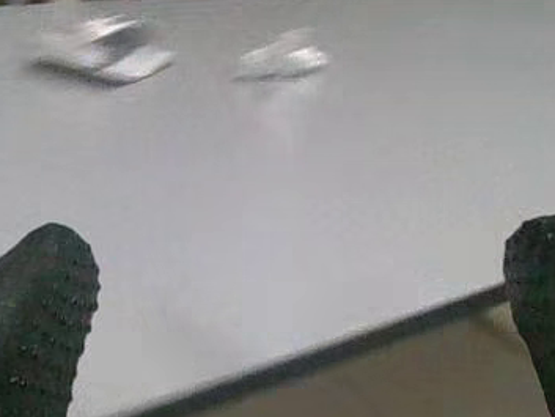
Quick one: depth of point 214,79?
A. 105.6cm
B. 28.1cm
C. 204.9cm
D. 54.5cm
D.
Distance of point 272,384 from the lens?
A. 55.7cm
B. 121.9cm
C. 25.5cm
C.
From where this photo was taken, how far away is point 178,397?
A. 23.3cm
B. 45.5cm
A.
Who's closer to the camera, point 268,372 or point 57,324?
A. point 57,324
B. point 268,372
A.
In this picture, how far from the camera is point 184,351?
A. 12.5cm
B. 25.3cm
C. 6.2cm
B.
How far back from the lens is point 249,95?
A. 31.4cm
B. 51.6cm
B.
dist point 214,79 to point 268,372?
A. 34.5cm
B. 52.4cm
A.
